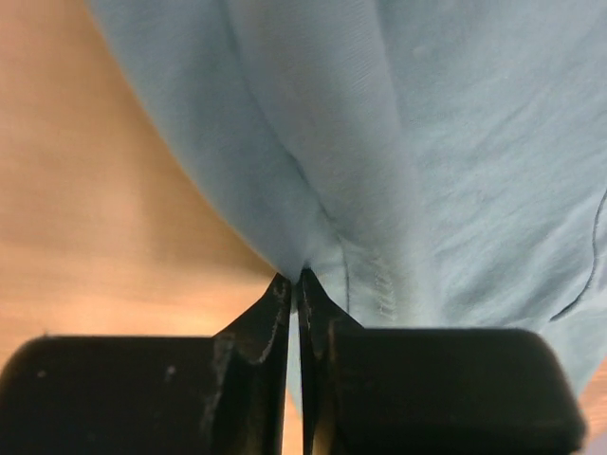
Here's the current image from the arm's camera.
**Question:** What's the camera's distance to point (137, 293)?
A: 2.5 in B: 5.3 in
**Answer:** B

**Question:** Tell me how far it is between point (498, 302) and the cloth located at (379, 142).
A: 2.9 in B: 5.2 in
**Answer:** B

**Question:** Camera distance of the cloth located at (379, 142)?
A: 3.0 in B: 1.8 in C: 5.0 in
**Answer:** C

